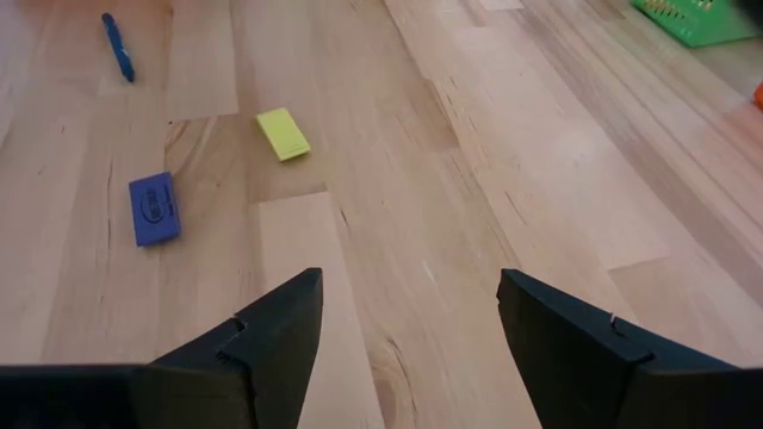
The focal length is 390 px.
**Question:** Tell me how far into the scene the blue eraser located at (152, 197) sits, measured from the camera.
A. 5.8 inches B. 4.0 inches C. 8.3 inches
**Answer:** C. 8.3 inches

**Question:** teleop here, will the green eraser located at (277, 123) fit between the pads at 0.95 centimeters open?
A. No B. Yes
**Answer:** A. No

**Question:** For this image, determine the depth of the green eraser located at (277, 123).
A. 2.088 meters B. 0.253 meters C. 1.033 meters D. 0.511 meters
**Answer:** B. 0.253 meters

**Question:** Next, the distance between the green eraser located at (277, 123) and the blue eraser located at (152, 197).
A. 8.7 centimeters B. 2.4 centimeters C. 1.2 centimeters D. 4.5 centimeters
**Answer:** A. 8.7 centimeters

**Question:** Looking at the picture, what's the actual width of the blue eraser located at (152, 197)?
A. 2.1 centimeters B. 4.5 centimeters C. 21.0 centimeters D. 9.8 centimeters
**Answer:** A. 2.1 centimeters

